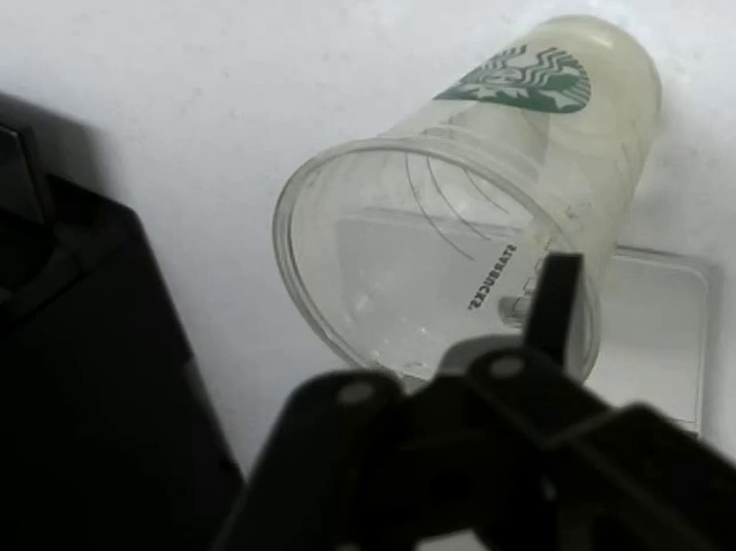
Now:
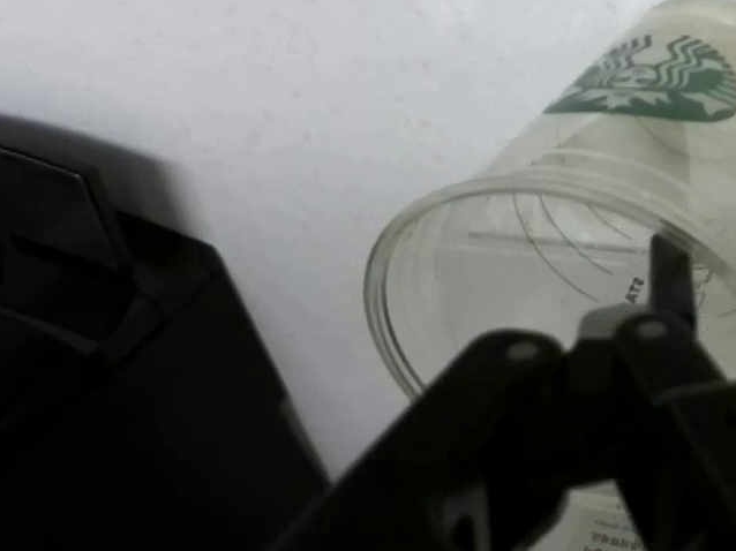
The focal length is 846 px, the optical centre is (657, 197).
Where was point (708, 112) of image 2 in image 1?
[558, 106]
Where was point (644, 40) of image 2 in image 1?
[520, 49]
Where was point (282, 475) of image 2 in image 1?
[182, 433]
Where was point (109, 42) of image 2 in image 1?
[53, 16]
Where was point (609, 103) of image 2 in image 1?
[479, 93]
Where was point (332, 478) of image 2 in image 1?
[230, 442]
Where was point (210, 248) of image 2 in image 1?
[131, 212]
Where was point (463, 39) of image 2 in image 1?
[379, 38]
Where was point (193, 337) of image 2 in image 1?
[108, 292]
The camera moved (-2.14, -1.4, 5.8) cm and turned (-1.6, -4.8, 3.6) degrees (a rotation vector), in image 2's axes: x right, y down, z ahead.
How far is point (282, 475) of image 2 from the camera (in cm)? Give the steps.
Same point in image 1: (182, 433)
Lens distortion: small
Corrected for the turn = (182, 433) rotated by (1.6, 4.8, -3.6) degrees = (288, 424)
Shift in y = 424 - 475 = -51 px
Pixels from centre = 424 - 197 = 227 px
Depth = (focal length * move down - pixels from centre * move ahead) / shift = (846 * (-1.4) - 227 * 5.8) / (-51) = (-1184.4 - 1316.6) / (-51) = -2501 / (-51) = 49.0 cm
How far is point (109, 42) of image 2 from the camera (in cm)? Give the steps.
Same point in image 1: (53, 16)
Lens distortion: small
Corrected for the turn = (53, 16) rotated by (1.6, 4.8, -3.6) degrees = (141, 36)
Shift in x = 141 - 109 = 32 px
Pixels from centre = 141 - 657 = -516 px
Depth = (focal length * move right - pixels from centre * move ahead) / shift = (846 * (-2.14) - (-516) * 5.8) / 32 = (-1810.44 - (-2992.8)) / 32 = 1182.36 / 32 = 36.9 cm
